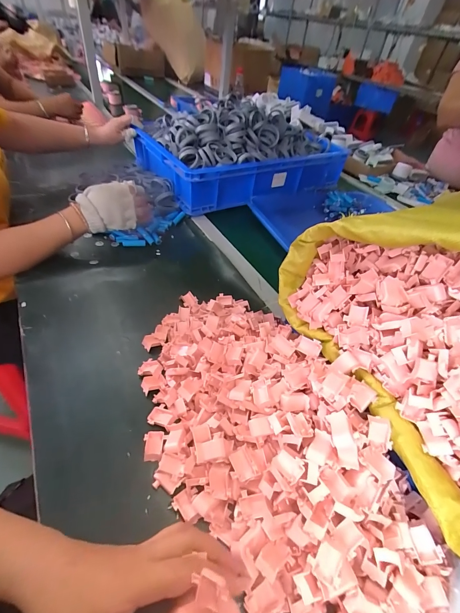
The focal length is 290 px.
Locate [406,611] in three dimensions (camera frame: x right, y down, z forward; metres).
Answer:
(0.149, 0.258, 0.243)

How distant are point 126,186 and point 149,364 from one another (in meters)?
0.395

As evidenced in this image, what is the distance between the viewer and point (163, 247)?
0.673 m

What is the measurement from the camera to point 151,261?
63.7 centimetres

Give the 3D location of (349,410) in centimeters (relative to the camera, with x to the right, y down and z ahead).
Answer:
(13.1, 11.5, 31.8)

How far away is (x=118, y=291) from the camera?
0.544 meters

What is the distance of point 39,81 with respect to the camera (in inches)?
68.78

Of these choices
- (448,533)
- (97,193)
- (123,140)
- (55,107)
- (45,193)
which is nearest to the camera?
(448,533)

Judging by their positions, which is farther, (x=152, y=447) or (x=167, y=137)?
(x=167, y=137)

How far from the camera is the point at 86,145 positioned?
0.891 m

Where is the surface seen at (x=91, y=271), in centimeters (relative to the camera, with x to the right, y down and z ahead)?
(-28.0, -7.0, 58.6)

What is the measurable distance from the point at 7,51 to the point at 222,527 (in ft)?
7.731

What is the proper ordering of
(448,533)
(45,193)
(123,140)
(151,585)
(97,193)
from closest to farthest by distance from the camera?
1. (151,585)
2. (448,533)
3. (97,193)
4. (45,193)
5. (123,140)

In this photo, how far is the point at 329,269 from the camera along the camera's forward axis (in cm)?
40.6

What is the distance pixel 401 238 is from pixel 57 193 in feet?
2.786

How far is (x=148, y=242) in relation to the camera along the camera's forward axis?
2.196 ft

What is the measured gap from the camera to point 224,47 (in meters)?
1.443

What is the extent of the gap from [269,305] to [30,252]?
0.479m

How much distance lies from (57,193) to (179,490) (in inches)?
31.88

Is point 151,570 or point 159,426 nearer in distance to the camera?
point 151,570

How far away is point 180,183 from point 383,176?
803 mm

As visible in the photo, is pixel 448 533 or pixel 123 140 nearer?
pixel 448 533

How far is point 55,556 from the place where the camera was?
23.0 centimetres
